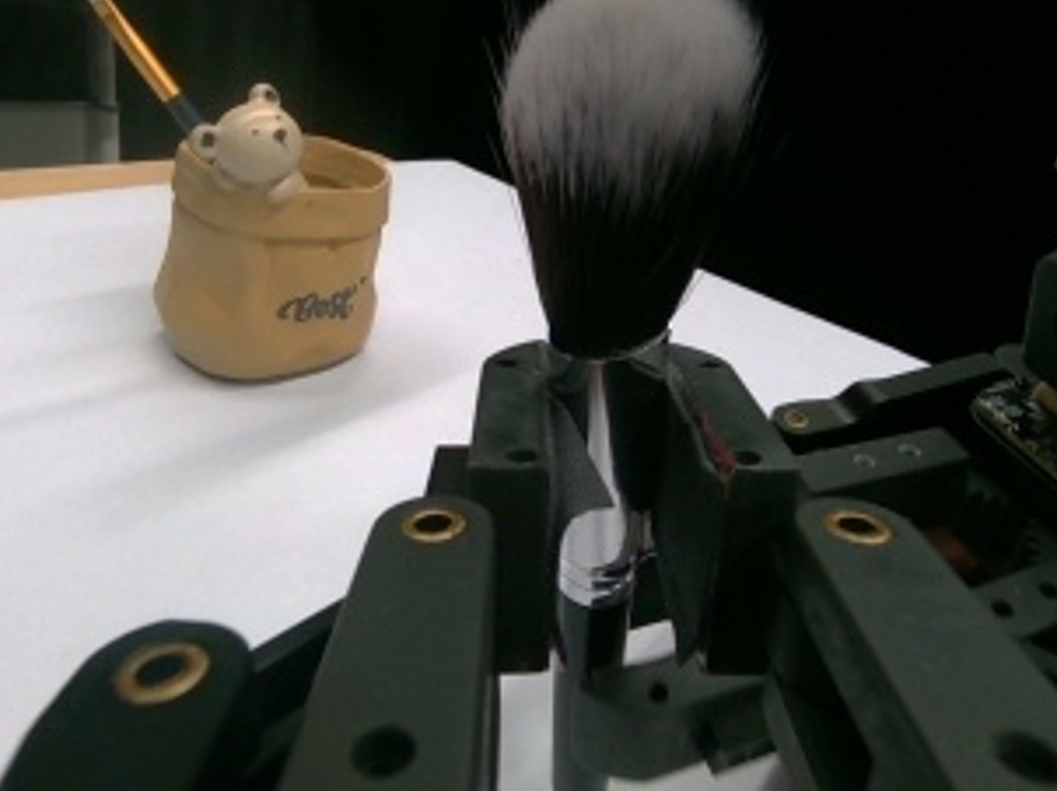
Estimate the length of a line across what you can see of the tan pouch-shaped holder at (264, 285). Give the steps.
True size: about 7.2 cm
Edges: (170, 246), (372, 269)
Size in pixels = sqrt((372 - 170)^2 + (269 - 246)^2) = 203 px
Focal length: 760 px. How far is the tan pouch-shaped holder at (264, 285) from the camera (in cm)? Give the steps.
Depth = focal length * true size / size in pixels = 760 * 7.2 / 203 = 27.0 cm
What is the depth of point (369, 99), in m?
1.321
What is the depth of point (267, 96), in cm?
24.9
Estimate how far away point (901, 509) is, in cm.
15.1
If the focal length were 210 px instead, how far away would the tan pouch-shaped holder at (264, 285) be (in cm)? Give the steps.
Depth = focal length * true size / size in pixels = 210 * 7.2 / 203 = 7.4 cm
